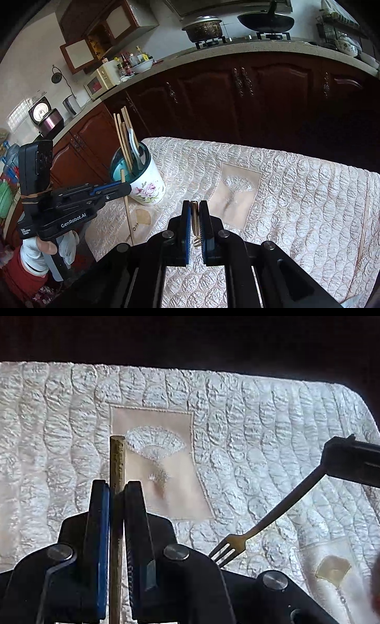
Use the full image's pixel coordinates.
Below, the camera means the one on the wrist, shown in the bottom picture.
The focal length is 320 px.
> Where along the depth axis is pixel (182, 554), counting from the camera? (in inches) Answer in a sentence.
Pixel (182, 554) is at a depth of 3.3 in.
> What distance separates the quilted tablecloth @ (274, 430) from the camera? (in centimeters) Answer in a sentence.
Looking through the camera, the quilted tablecloth @ (274, 430) is about 44.3 cm away.
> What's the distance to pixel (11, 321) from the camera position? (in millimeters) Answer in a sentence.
Looking through the camera, pixel (11, 321) is about 627 mm away.
